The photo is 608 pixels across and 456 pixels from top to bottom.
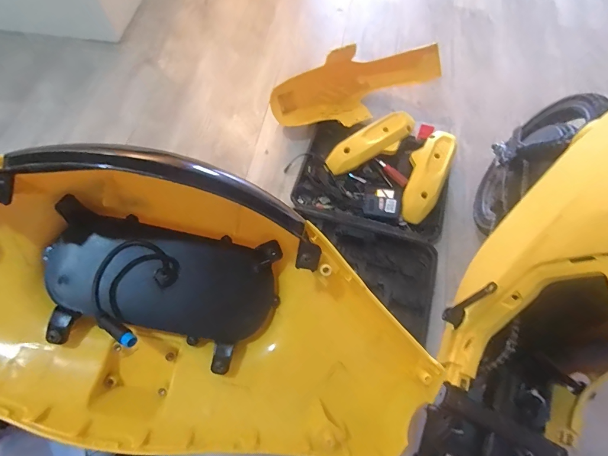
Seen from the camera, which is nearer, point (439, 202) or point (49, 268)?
point (49, 268)

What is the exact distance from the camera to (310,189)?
40.33 inches

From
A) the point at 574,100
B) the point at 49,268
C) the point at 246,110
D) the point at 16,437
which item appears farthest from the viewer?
the point at 246,110

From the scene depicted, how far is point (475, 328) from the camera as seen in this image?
587mm

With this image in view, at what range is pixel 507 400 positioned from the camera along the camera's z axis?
24.15 inches

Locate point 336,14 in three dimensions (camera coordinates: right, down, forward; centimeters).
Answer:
(12.2, -80.9, 136.1)

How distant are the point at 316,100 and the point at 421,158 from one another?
1.211ft

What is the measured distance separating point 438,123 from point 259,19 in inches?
30.48

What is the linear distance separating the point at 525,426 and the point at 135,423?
2.120ft

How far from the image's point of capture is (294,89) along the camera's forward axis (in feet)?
3.52

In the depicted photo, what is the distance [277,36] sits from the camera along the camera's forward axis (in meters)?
1.32

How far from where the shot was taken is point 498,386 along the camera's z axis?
618 mm

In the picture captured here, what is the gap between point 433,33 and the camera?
1.36 meters

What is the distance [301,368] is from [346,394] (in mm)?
36

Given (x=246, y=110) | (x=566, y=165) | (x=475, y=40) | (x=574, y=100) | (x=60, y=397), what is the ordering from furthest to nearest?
(x=475, y=40)
(x=246, y=110)
(x=574, y=100)
(x=566, y=165)
(x=60, y=397)

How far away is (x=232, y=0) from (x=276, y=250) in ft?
4.87

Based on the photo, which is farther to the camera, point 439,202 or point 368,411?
point 439,202

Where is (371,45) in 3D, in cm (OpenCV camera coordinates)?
(25.0, -67.2, 132.5)

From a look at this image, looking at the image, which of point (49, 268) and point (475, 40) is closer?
point (49, 268)

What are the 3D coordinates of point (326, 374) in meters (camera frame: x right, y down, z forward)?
(0.017, 0.107, 0.261)

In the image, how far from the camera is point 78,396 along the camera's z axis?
0.741ft

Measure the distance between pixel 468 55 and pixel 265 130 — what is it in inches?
32.02

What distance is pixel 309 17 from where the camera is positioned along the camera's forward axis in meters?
1.35
